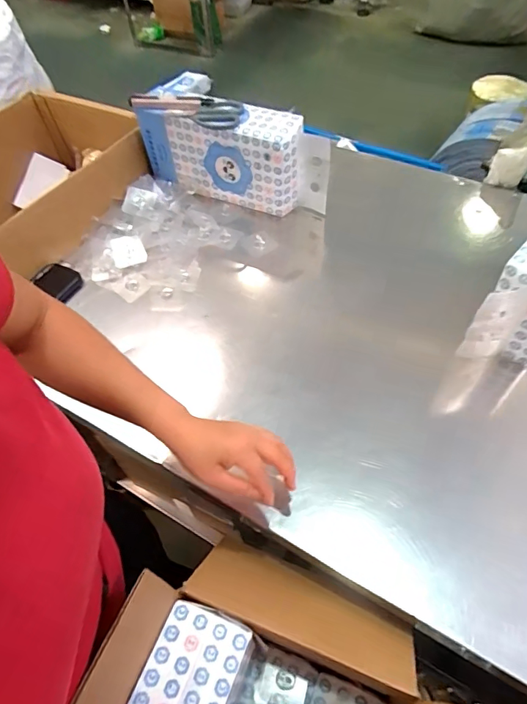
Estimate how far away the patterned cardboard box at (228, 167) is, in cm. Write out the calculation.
Edge pixels: (142, 137), (301, 168)
True span ≈ 31.1 cm
Span in the image = √((301 - 142)² + (168 - 137)²) = 162 px
Focal length ≈ 450 px
Distance from the camera = focal length · true span / span in the image = 450 · 31.1 / 162 = 86.4 cm
